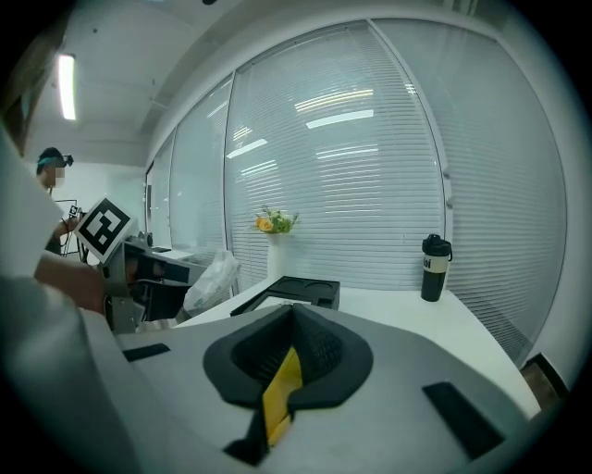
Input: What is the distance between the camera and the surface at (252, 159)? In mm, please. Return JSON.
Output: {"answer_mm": 700}
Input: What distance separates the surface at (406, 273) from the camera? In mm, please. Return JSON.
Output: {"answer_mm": 443}
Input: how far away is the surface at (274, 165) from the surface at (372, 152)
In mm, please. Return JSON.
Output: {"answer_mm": 446}
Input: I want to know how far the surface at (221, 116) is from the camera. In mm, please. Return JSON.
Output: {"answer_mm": 797}
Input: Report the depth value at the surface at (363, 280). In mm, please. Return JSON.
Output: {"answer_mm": 517}
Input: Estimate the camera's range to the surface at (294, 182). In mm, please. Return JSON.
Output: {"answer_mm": 610}
